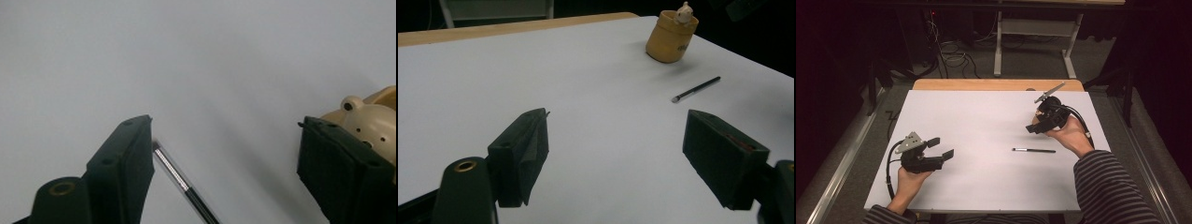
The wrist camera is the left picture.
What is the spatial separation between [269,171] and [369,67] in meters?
0.13

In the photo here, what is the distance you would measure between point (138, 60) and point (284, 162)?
0.505ft

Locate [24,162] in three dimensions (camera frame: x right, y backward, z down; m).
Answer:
(-0.143, -0.227, 0.042)

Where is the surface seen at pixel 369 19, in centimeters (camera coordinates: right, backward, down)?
(15.9, -25.6, -8.5)

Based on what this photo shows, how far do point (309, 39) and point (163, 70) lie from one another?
5.26 inches

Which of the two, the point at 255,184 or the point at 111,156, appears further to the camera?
the point at 255,184

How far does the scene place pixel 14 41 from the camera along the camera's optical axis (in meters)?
0.26

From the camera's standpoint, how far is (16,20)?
0.884 feet

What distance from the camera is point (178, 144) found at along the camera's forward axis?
227 millimetres

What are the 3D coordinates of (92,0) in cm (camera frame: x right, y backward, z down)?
(-10.2, -27.4, -10.7)

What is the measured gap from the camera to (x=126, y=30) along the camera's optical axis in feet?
0.86

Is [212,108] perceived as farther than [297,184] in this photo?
Yes

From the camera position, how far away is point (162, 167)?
0.728ft

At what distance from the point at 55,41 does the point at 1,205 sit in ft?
0.49

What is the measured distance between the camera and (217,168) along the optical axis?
219 millimetres

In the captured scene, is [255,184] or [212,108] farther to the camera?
[212,108]

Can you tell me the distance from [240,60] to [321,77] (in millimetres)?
72

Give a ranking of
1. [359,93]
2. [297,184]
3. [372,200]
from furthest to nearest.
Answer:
[359,93] → [297,184] → [372,200]

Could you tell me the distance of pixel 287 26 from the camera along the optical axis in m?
0.26

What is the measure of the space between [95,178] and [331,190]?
0.219 feet

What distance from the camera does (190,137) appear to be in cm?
22.8

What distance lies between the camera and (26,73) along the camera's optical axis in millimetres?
252

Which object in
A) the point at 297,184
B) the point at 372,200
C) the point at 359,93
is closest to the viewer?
the point at 372,200
